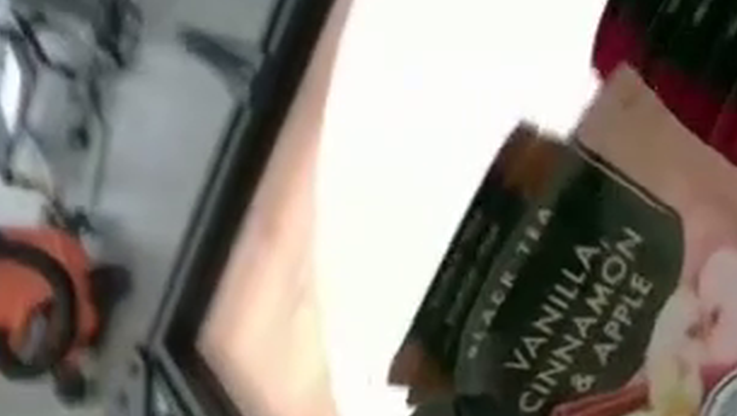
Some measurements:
**Question:** Along the viewing direction, how far away is the brown-and-white tea sachet at pixel (651, 330) in inches?
**Answer:** The brown-and-white tea sachet at pixel (651, 330) sits about 5.3 in away.

**Question:** What distance is there between the brown-and-white tea sachet at pixel (651, 330) and pixel (293, 349) in inches?
**Answer:** About 9.1 in.

**Question:** Measure pixel (334, 119) to pixel (723, 407), straight line. Give it in inches.
**Answer:** 9.4 in

